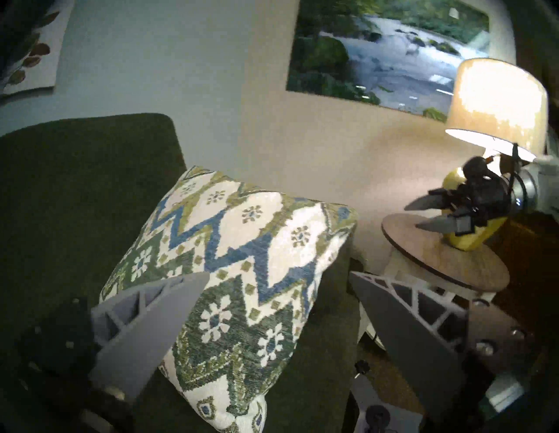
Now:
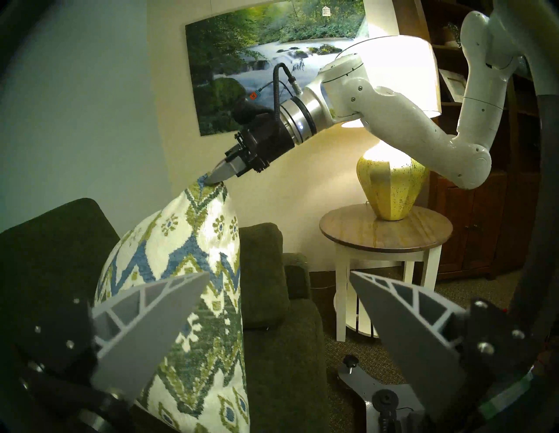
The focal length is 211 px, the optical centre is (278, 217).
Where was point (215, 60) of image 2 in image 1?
[327, 18]
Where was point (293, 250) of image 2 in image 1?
hidden
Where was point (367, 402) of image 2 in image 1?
[361, 412]
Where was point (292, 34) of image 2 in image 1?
[416, 20]
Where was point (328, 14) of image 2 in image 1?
[456, 17]
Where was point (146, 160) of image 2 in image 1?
[224, 98]
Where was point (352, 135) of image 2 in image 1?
[444, 142]
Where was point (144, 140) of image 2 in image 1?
[228, 76]
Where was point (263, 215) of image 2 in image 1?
[318, 191]
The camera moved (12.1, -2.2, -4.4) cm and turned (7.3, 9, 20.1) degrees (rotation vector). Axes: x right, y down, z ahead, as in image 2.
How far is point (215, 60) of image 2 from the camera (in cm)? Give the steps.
Same point in image 1: (327, 18)
Lens distortion: too large to triangulate
Depth ≈ 128.4 cm
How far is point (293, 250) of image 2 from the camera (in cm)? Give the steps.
Same point in image 1: hidden, so can't triangulate
Depth ≈ 168.6 cm
